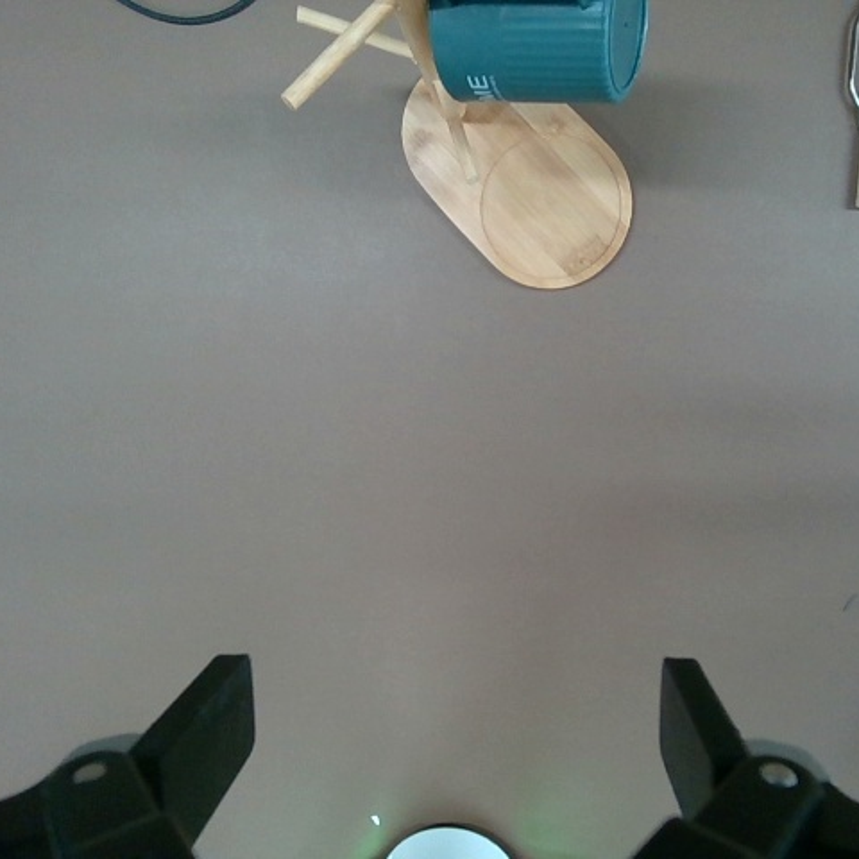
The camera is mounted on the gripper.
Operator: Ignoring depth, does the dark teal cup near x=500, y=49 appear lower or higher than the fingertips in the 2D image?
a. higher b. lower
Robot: a
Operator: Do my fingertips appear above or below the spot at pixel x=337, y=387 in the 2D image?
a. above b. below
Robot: b
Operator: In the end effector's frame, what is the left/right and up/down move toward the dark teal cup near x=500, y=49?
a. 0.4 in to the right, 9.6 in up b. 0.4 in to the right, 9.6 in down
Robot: a
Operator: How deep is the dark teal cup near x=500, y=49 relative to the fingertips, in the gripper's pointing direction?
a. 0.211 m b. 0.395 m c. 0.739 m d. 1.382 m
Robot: a
